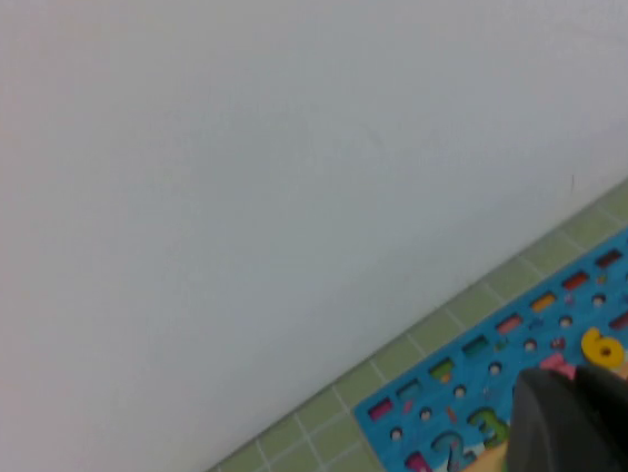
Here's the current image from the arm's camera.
Input: How far is the spot at pixel (42,262) from where the picture was taken? Give it in metres.
Output: 0.510 m
Input: Measure how far the spot at pixel (382,127) and the board at (417,402) are from each other. Give it in metres.
Output: 0.264 m
Input: Estimate depth: the board at (417,402). Give it in metres.
Output: 0.644 m
Input: Say the depth of the spot at pixel (605,76). Give it in metres.
Output: 0.635 m
Input: Depth comparison between the spot at pixel (384,372) and the spot at pixel (556,453): which is farther?
Output: the spot at pixel (384,372)
